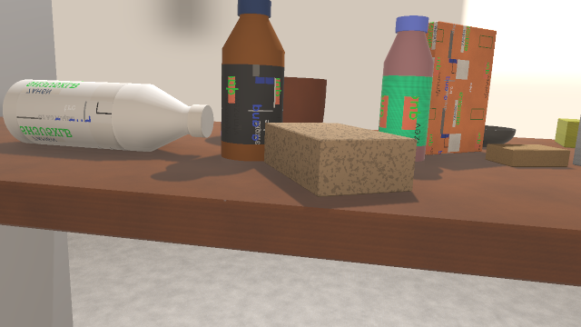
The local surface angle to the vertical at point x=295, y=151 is 0 deg.
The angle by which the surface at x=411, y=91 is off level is 90 deg.
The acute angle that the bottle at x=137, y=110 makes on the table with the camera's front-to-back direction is 79 deg.
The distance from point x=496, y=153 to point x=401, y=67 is 5.2in.
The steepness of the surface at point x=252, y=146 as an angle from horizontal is 89 deg.
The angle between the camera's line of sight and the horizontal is 10 deg.
